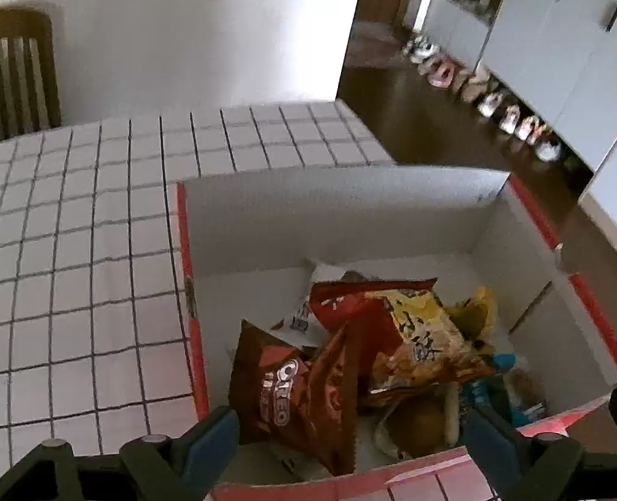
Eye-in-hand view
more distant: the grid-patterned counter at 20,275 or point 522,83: point 522,83
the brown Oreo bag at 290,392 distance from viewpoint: 244 mm
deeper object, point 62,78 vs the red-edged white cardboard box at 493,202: point 62,78
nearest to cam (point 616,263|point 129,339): point 129,339
